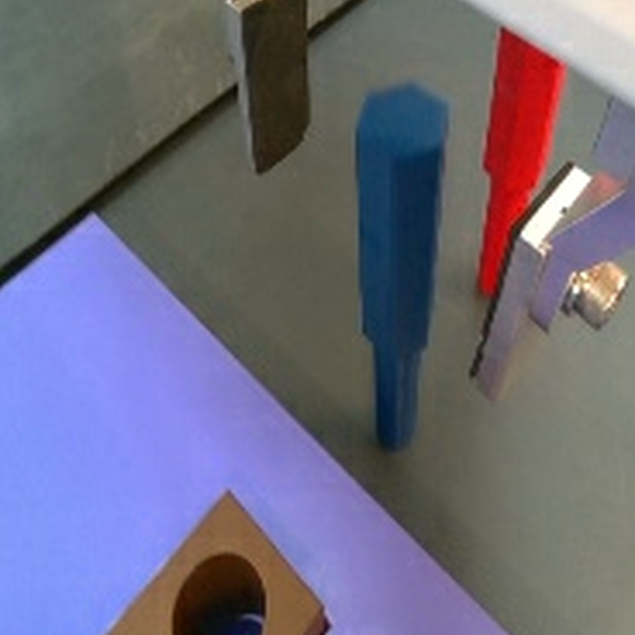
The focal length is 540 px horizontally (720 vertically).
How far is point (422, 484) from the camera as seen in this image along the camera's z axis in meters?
0.187

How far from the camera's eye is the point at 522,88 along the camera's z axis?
0.557ft

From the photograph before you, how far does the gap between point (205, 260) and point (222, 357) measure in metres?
0.107

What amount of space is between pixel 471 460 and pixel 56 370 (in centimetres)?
13.6

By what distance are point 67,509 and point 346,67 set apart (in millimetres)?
256

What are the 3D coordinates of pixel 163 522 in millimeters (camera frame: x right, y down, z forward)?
(-37, 37, 129)

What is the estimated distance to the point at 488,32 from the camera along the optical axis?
1.098 ft

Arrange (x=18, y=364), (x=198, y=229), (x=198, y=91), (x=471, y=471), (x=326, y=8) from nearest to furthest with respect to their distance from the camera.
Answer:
(x=18, y=364), (x=471, y=471), (x=198, y=229), (x=198, y=91), (x=326, y=8)

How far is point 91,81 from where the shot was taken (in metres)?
0.275

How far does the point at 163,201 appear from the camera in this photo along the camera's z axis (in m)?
0.278

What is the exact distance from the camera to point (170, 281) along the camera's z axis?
24.9 cm

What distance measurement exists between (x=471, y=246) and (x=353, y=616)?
6.34 inches

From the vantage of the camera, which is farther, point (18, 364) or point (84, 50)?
point (84, 50)

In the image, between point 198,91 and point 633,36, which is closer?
point 633,36

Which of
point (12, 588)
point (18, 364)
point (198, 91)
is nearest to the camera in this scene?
point (12, 588)

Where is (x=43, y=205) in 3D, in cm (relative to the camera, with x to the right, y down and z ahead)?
(-12.9, -4.0, 26.2)

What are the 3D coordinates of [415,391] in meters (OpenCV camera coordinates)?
(0.033, 0.019, 0.179)

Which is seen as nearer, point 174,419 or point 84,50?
point 174,419

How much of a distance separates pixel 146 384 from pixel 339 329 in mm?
94

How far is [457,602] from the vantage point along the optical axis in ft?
0.373

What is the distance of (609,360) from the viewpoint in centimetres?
20.6

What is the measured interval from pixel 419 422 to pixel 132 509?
4.24 inches

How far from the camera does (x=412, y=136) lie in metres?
0.121
